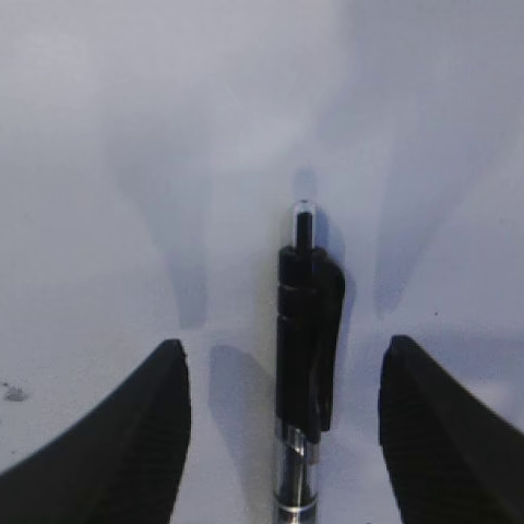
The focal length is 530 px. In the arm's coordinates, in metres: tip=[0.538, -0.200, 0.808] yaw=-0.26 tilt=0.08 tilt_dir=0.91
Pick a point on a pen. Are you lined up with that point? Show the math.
Pen: at (311, 281)
Where the gripper would land: (281, 341)
Offset right in the picture ≈ 0.008 m
Offset up in the picture ≈ 0.014 m
Picture right, in the arm's axes = (cos(yaw), sin(yaw)) = (cos(-0.26), sin(-0.26)) = (0.966, -0.257)
Picture up, in the arm's axes = (-sin(yaw), cos(yaw)) = (0.257, 0.966)
Move = offset right * picture right + offset up * picture up = 0.008 * (0.966, -0.257) + 0.014 * (0.257, 0.966) = (0.011, 0.011) m
New position = tip + move = (0.538, -0.200) + (0.011, 0.011) = (0.549, -0.189) m
Length of the move = sqrt(0.011^2 + 0.011^2) = 0.016 m
Lined up (within 0.02 m)? 0.016 < 0.02, so yes
